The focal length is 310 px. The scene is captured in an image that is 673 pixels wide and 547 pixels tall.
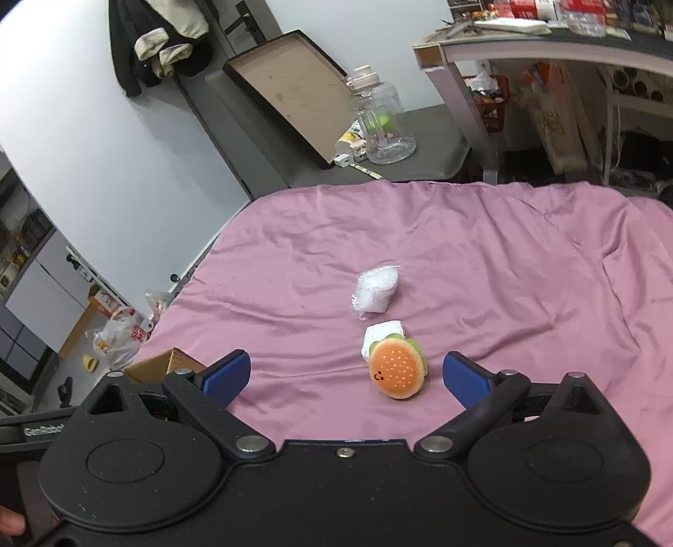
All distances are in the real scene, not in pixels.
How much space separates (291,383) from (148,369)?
21.5cm

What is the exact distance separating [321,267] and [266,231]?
20.1 cm

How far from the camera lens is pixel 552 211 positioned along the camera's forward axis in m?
0.347

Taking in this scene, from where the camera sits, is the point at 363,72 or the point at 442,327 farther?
the point at 363,72

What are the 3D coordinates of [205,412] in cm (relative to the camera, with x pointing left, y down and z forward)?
(3.4, 3.3, 6.6)

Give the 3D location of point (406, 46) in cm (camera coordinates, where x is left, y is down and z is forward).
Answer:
(-17.9, -68.0, 73.0)

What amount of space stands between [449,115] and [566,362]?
72.0cm

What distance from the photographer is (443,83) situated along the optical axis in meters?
0.406

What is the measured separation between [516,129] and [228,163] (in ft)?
4.813

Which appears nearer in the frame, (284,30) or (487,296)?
(487,296)

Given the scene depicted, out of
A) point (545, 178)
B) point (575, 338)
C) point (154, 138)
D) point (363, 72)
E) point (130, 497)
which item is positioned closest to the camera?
point (130, 497)

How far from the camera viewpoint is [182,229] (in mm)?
1470

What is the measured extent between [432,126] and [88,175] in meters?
1.415

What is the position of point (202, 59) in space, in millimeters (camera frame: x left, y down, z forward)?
(606, -926, 1000)

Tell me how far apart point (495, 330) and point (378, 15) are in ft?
2.981

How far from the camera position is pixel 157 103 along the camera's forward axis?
1.193 meters

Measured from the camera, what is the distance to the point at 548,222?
341 mm

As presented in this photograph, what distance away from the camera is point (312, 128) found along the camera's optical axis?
77.4 centimetres

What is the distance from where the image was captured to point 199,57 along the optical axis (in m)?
0.971

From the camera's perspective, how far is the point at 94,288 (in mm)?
1521

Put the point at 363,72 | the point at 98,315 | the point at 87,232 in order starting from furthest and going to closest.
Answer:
the point at 98,315, the point at 87,232, the point at 363,72

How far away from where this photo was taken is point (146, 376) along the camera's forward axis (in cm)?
37.6

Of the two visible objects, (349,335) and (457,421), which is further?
(349,335)
